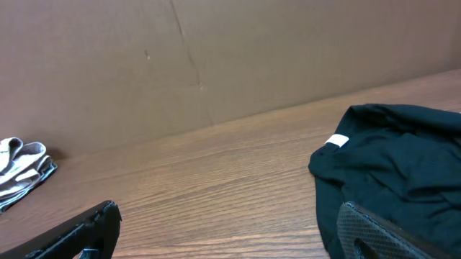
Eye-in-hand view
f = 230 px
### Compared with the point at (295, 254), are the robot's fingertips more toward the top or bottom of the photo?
top

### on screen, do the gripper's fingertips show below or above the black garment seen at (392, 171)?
below

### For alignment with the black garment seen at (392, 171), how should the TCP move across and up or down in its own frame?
204 mm to the right and 98 mm down

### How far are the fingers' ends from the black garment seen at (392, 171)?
approx 283 mm

